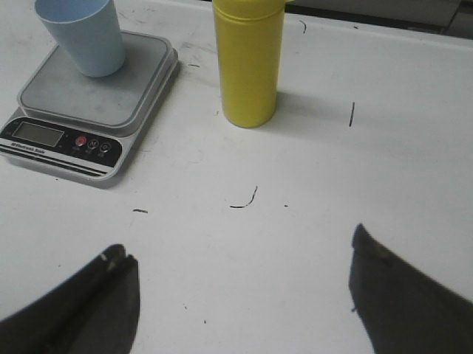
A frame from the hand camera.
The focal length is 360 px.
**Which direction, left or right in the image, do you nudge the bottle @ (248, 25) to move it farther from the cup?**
right

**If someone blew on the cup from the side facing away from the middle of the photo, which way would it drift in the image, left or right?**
right

